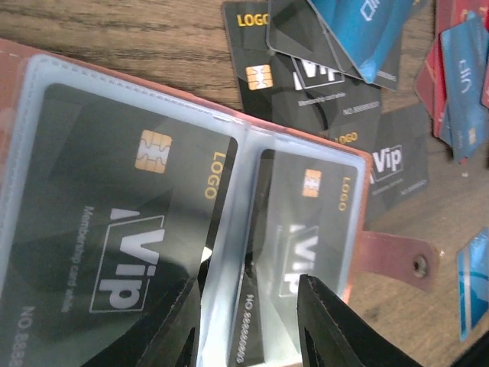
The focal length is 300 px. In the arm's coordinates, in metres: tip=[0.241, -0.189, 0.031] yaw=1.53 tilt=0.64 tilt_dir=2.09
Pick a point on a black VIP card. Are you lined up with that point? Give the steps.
Black VIP card: pixel (114, 221)
Spot straight below the gripper: (230, 281)
Error right in the picture ≈ -0.036 m
Error up in the picture ≈ 0.027 m
Picture right, in the arm's axes = (cos(yaw), sin(yaw)) = (cos(1.53), sin(1.53)) = (0.041, 0.999)
Picture up, in the arm's axes = (-sin(yaw), cos(yaw)) = (-0.999, 0.041)
Move = error right × picture right + error up × picture up = -0.036 × (0.041, 0.999) + 0.027 × (-0.999, 0.041) = (-0.028, -0.035) m
Goal = tip + move = (0.241, -0.189) + (-0.028, -0.035) = (0.213, -0.224) m
Distance to move = √((-0.028)² + (-0.035)²) = 0.045 m
Lined up (within 0.02 m)? 0.045 ≥ 0.02, so no
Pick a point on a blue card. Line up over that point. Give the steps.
Blue card: pixel (365, 27)
Spot straight below the gripper: (230, 281)
Error right in the picture ≈ 0.077 m
Error up in the picture ≈ 0.103 m
Picture right, in the arm's axes = (cos(yaw), sin(yaw)) = (cos(1.53), sin(1.53)) = (0.041, 0.999)
Picture up, in the arm's axes = (-sin(yaw), cos(yaw)) = (-0.999, 0.041)
Move = error right × picture right + error up × picture up = 0.077 × (0.041, 0.999) + 0.103 × (-0.999, 0.041) = (-0.100, 0.081) m
Goal = tip + move = (0.241, -0.189) + (-0.100, 0.081) = (0.141, -0.108) m
Distance to move = √((-0.100)² + 0.081²) = 0.129 m
Lined up before the move (within 0.02 m)? 0.129 ≥ 0.02, so no
